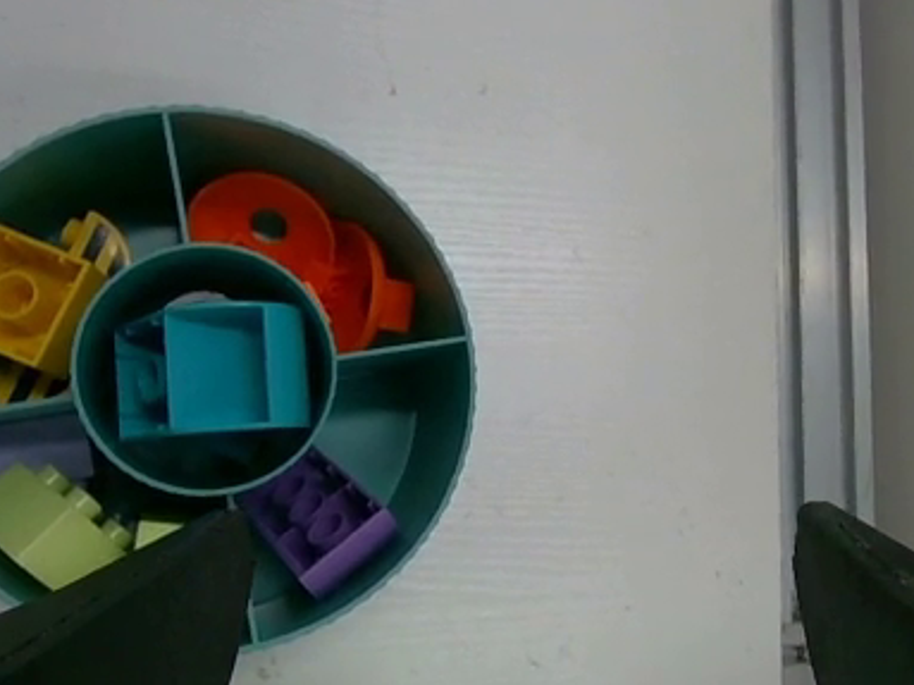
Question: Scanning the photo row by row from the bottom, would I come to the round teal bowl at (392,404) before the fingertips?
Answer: No.

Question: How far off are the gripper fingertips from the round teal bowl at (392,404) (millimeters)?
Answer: 197 millimetres.

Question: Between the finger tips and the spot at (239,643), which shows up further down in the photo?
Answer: The spot at (239,643).

